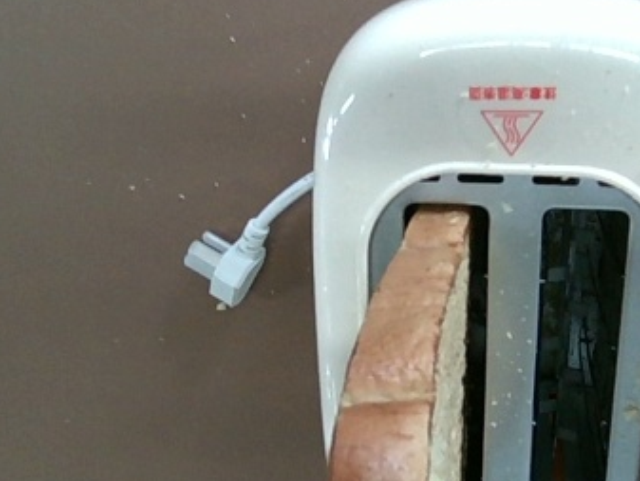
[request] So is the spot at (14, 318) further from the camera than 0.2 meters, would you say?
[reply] yes
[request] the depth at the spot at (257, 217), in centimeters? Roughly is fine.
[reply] Close to 40 centimeters.
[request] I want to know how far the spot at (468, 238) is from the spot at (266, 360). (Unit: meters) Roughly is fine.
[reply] About 0.24 meters, straight-line.
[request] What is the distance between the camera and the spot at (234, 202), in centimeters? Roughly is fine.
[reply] Close to 41 centimeters.
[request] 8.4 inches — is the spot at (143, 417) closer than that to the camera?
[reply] no
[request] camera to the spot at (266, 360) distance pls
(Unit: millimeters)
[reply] It's about 434 millimeters away.
